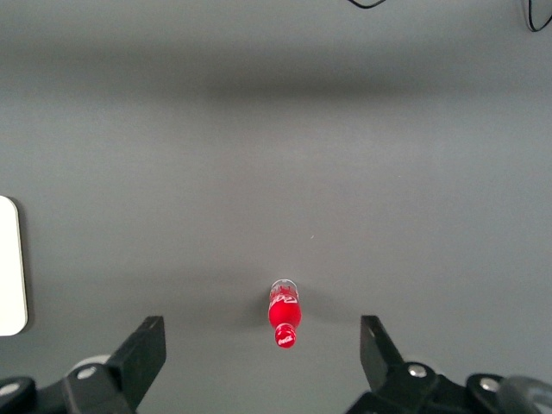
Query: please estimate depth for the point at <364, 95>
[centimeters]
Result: 60.4 centimeters.
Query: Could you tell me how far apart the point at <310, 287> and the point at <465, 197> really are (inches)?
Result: 12.7 inches.
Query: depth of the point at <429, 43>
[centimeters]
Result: 59.2 centimeters.
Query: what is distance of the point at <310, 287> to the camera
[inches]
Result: 25.2 inches.
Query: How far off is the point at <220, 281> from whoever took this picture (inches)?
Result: 25.1 inches.
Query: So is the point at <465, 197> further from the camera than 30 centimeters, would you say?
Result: Yes.
